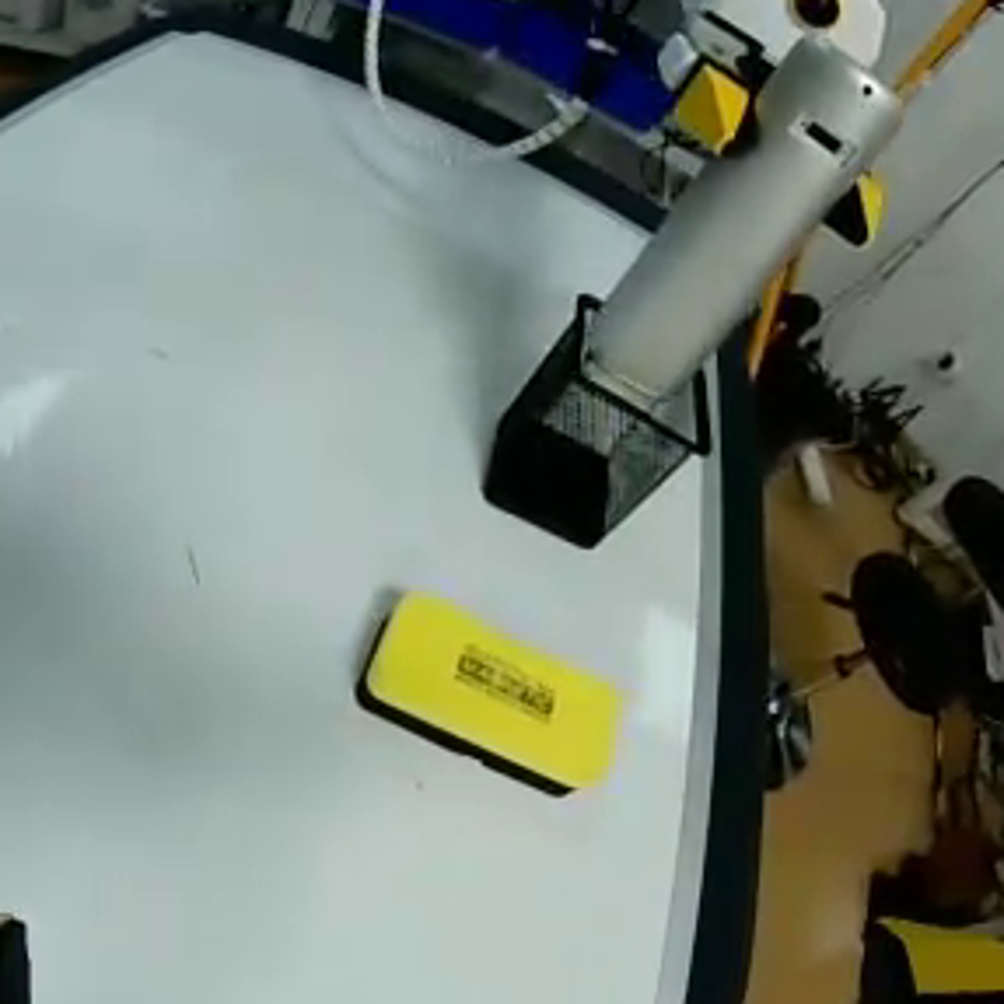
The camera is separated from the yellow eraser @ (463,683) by 30.4 centimeters.
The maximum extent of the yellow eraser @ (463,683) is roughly 11.4 centimeters.
